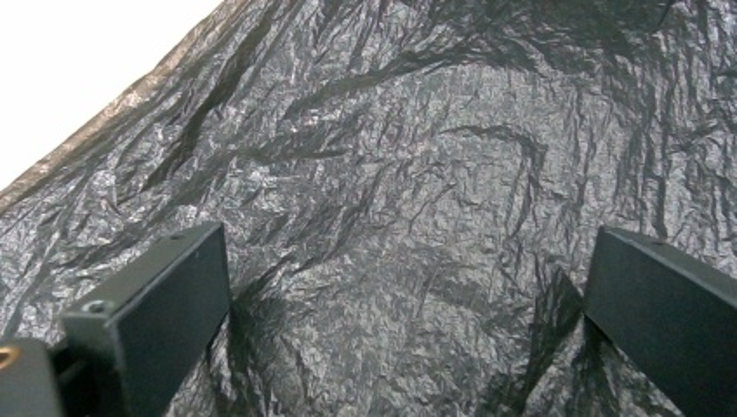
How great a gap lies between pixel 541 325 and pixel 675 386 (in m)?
0.037

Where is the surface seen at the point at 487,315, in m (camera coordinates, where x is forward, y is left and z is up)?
(0.104, -0.033, -0.030)

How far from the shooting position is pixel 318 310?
0.106 meters

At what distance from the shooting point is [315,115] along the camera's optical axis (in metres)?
0.130

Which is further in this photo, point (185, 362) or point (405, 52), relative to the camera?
point (405, 52)

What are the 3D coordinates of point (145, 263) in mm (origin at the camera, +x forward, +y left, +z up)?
(69, 41, -10)

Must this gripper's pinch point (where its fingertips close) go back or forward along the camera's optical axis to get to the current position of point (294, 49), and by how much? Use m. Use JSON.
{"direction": "forward", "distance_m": 0.027}

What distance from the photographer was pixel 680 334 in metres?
0.064

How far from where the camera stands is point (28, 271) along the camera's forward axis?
9.4 centimetres

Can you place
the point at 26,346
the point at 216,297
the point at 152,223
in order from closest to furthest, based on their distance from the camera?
the point at 26,346, the point at 216,297, the point at 152,223

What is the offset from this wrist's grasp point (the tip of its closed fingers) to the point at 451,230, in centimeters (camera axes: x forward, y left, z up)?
(0.3, -1.7, 0.0)

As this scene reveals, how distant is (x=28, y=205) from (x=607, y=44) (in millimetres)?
202

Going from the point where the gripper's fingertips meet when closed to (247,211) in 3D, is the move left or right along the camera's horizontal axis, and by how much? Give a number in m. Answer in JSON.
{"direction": "left", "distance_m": 0.046}

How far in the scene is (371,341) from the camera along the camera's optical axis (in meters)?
0.103

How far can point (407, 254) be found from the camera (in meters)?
0.114

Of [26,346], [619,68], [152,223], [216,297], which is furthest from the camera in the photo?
[619,68]

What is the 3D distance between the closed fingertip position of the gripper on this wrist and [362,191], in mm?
18

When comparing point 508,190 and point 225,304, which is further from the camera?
point 508,190

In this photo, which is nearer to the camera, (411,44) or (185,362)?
(185,362)

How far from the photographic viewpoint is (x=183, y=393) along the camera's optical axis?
0.081 m

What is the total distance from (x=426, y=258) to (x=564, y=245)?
0.040 m

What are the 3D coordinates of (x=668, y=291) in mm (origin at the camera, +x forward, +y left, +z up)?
(66, -53, -15)

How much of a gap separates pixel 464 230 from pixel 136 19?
0.489 ft

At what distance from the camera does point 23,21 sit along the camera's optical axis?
0.147 meters

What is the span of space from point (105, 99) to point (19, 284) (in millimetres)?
69

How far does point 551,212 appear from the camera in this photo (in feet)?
0.372

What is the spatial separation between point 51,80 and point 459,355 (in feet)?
0.538
